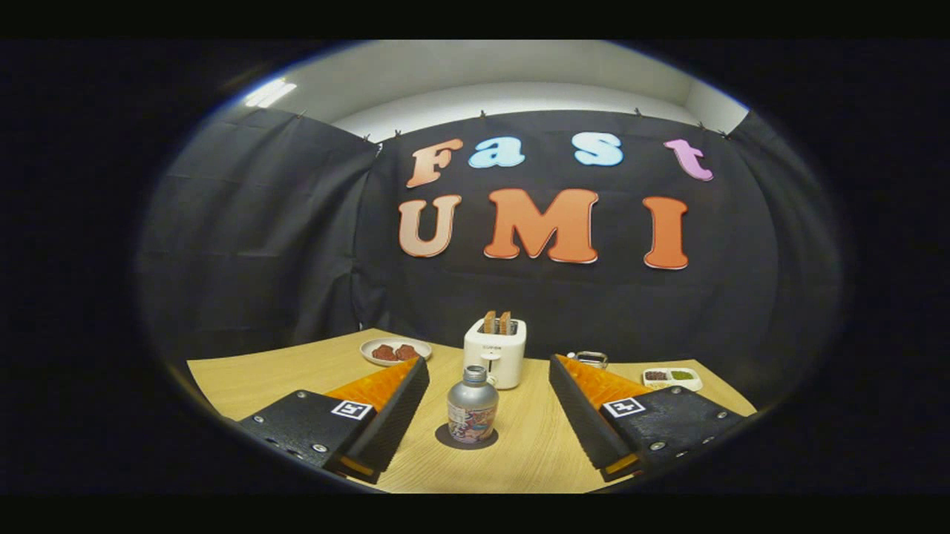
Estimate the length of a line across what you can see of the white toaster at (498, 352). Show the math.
Actual size: about 13.5 cm
Opposite edges: (463, 347), (523, 356)
Size in pixels = sqrt((523 - 463)^2 + (356 - 347)^2) = 61 px
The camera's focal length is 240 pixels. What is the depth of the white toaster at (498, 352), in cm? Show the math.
Distance = focal length * actual size / size in pixels = 240 * 13.5 / 61 = 53.1 cm
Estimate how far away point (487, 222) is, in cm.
86.5
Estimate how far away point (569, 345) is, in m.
0.768
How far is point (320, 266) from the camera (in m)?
0.909
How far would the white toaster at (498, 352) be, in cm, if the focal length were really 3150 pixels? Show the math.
Distance = focal length * actual size / size in pixels = 3150 * 13.5 / 61 = 697.1 cm
